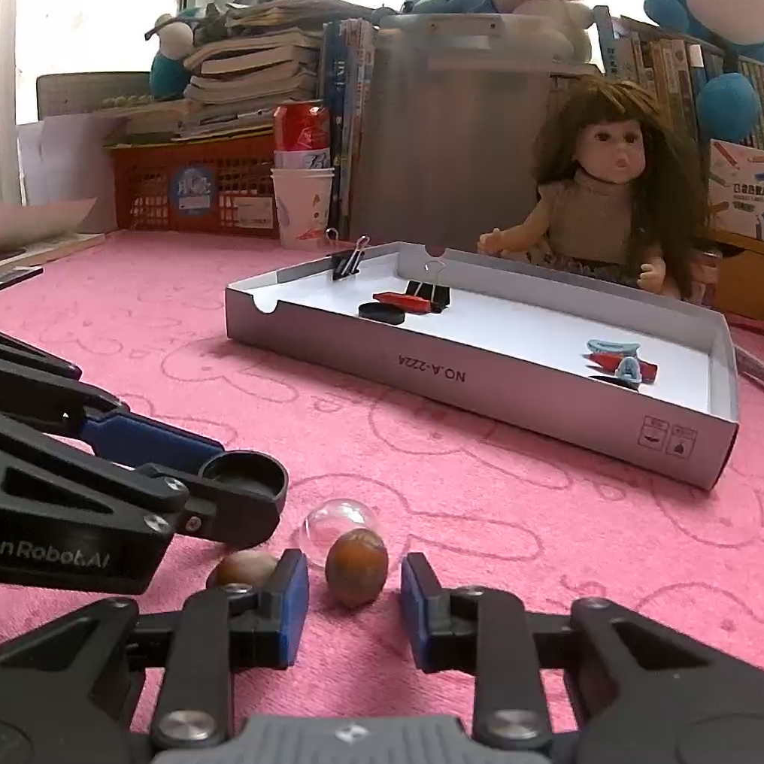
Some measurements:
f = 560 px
Operator: If a cloth is pulled across the picture starting from the right edge, which gets covered first: the brown nut at column 357, row 562 or the doll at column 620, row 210?
Robot: the doll
Operator: After mirroring the image left-to-right, which would appear higher, the brown nut at column 357, row 562 or the doll?
Robot: the doll
Operator: Trimming one side off the image so that the doll stays in, which side goes, the left or right?
Robot: left
Operator: If the gripper ignored the item closer to the image's bottom edge, which of the doll or the brown nut at column 357, row 562 would it pick?
Robot: the doll
